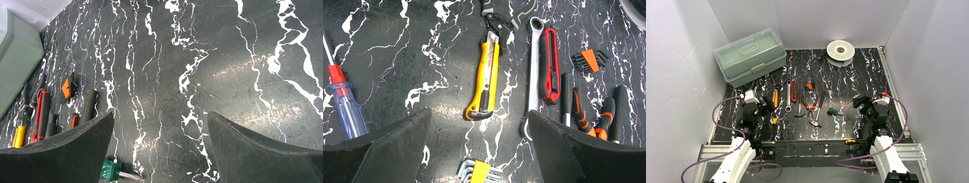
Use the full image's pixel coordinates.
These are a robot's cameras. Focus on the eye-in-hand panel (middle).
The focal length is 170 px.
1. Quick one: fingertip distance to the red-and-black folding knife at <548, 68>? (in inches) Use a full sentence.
The gap from the gripper tips to the red-and-black folding knife at <548, 68> is around 7.6 inches.
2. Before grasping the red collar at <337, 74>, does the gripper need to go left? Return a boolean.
true
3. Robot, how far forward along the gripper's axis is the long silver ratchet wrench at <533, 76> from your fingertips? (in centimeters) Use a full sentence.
The forward offset of the long silver ratchet wrench at <533, 76> from the gripper's fingertips along the approach axis is 12.4 centimeters.
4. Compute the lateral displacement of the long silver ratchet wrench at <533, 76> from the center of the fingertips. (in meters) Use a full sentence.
Taken left-right from the claw, the long silver ratchet wrench at <533, 76> is located 0.093 meters to the right.
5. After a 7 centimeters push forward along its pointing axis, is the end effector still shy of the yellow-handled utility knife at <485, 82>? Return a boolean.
true
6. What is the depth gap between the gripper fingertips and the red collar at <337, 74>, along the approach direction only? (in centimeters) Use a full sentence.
The axial distance from the jaws to the red collar at <337, 74> is 5.0 centimeters.
